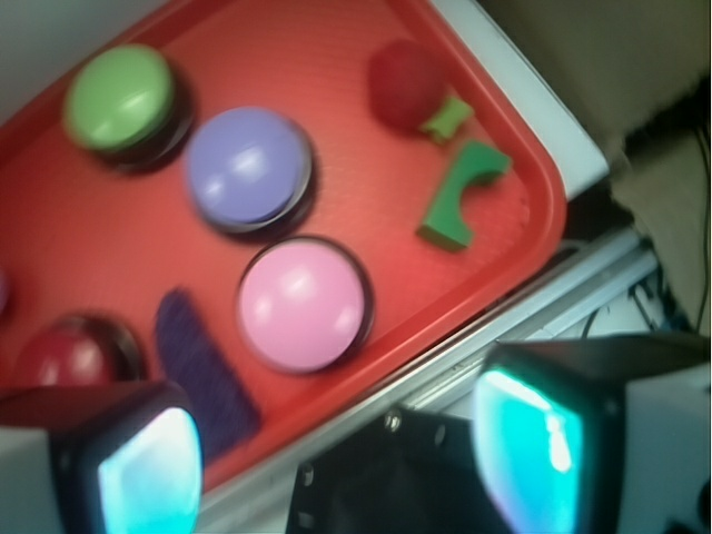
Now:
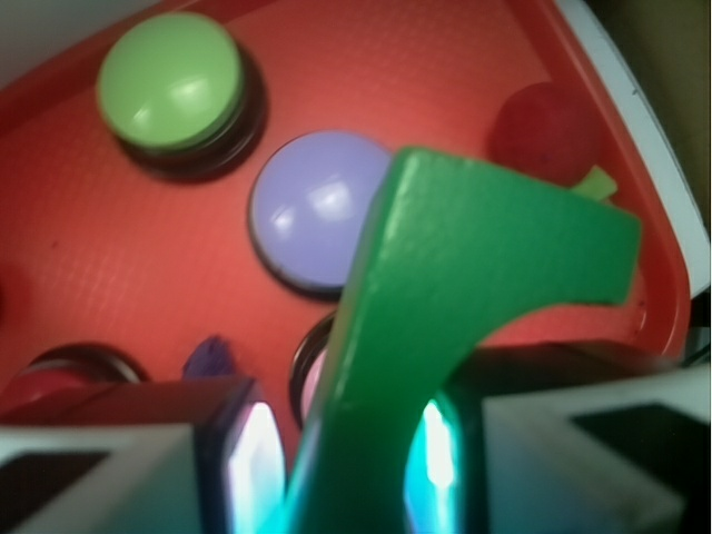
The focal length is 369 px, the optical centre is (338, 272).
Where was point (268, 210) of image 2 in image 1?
[198, 173]
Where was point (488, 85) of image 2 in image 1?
[366, 55]
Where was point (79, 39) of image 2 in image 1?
[51, 82]
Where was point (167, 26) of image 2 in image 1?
[111, 58]
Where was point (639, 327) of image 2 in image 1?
[524, 222]
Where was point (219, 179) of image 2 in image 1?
[169, 166]
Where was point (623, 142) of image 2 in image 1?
[478, 74]
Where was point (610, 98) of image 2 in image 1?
[461, 41]
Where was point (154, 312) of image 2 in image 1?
[132, 275]
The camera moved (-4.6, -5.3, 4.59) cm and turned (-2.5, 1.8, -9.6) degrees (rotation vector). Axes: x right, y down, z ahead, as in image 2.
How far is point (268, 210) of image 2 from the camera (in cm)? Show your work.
Match in image 1: (198, 173)
Lens distortion: small
Without the rotation = (198, 173) rotated by (2.5, -1.8, 9.6) degrees = (203, 131)
Parallax in y = 131 - 210 = -79 px
Pixels from centre = 131 - 272 = -141 px
Depth = (focal length * move down - pixels from centre * move ahead) / parallax = (369 * (-5.3) - (-141) * 4.59) / (-79) = (-1955.7 - (-647.19)) / (-79) = -1308.51 / (-79) = 16.6 cm
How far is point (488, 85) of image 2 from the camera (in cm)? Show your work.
Match in image 1: (366, 55)
Lens distortion: small
Without the rotation = (366, 55) rotated by (2.5, -1.8, 9.6) degrees = (393, 41)
Parallax in x = 393 - 488 = -95 px
Pixels from centre = 393 - 338 = 55 px
Depth = (focal length * move right - pixels from centre * move ahead) / parallax = (369 * (-4.6) - 55 * 4.59) / (-95) = (-1697.4 - 252.45) / (-95) = -1949.85 / (-95) = 20.5 cm
